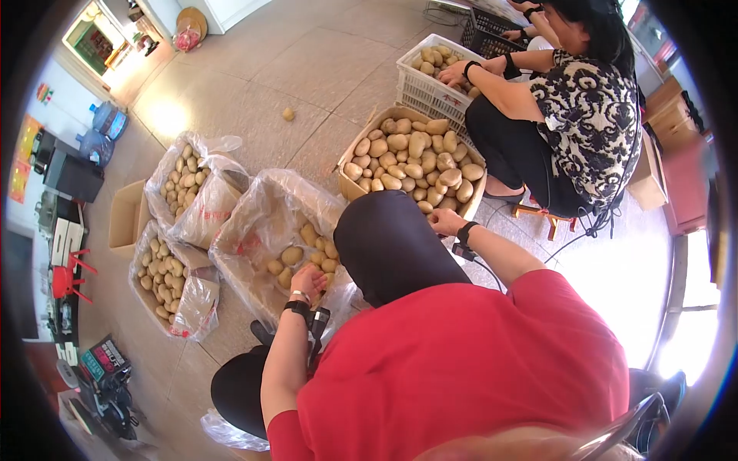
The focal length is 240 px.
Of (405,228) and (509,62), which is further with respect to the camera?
(509,62)

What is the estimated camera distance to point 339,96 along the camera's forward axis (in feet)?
3.212

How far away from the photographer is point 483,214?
84.6 cm

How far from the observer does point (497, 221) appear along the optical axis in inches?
33.00

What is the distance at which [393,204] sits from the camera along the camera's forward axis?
367 millimetres

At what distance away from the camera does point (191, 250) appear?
2.329 feet

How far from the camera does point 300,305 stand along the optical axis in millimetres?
474

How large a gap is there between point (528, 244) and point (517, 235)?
0.218 ft

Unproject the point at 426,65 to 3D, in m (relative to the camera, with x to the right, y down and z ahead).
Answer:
(0.224, -0.618, 0.698)

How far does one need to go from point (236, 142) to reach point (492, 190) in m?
1.022

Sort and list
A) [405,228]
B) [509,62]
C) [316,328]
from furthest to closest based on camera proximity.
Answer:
1. [509,62]
2. [316,328]
3. [405,228]

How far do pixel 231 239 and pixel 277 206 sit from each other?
20.7 centimetres

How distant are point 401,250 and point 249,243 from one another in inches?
26.27

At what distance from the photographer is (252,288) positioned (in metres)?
0.626

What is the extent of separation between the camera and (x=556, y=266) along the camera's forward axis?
0.798m

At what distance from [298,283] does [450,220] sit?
0.405 meters

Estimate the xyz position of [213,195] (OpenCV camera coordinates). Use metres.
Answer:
(-0.544, -0.129, 0.704)

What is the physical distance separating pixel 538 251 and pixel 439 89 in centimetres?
76.9

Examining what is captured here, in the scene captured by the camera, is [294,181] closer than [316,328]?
No

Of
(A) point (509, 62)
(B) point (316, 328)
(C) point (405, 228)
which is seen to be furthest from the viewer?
(A) point (509, 62)

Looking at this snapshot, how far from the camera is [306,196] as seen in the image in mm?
643

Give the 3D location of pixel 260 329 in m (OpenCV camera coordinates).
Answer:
(-0.394, 0.365, 0.763)
